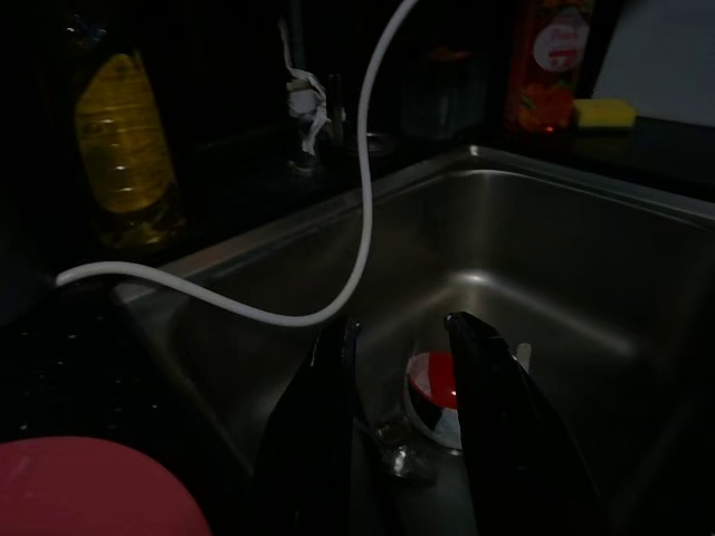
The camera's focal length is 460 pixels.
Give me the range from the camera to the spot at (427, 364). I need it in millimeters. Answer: roughly 528 millimetres
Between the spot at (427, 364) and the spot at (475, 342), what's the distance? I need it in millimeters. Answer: roughly 451 millimetres
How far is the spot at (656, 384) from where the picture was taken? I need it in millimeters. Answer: roughly 518 millimetres
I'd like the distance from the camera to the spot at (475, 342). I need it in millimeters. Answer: roughly 91 millimetres
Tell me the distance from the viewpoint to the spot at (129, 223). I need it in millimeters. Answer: roughly 400 millimetres
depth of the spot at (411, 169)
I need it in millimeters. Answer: roughly 578 millimetres
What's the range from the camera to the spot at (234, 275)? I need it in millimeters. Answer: roughly 431 millimetres
